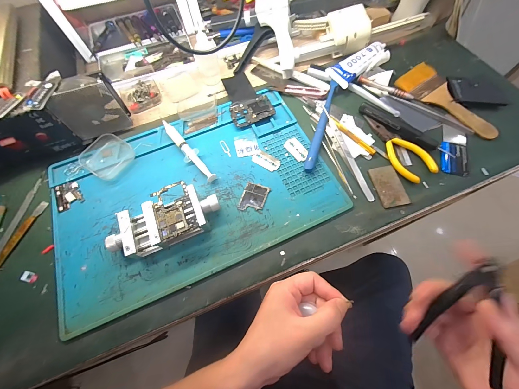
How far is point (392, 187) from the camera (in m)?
0.31
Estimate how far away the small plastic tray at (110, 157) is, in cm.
33.8
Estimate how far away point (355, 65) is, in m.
0.38
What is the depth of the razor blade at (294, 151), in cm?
34.2
